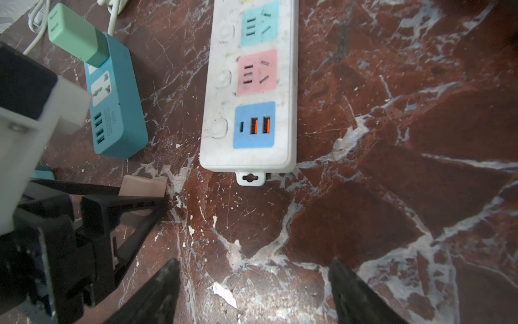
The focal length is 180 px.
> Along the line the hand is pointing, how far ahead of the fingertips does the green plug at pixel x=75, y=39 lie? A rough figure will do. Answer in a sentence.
The fingertips would draw even with the green plug at pixel x=75, y=39 after a forward move of 7 in.
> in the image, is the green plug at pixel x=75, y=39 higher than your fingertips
Yes.
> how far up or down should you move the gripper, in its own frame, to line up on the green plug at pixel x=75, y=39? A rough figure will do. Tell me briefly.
The gripper should go 4 in up.
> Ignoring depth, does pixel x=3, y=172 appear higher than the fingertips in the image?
Yes.
